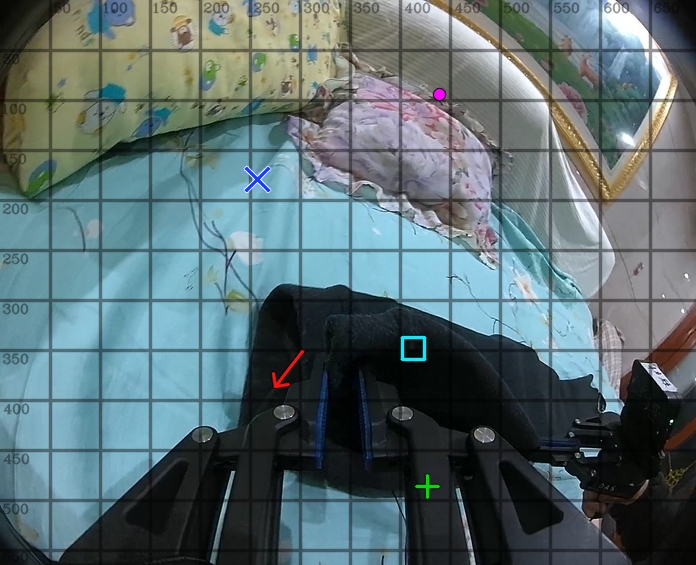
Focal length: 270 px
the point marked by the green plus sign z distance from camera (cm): 5
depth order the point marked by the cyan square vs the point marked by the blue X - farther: point marked by the blue X
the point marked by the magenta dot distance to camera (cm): 39
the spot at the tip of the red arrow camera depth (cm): 13
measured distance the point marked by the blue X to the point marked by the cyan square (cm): 21
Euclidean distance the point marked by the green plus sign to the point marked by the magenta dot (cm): 58
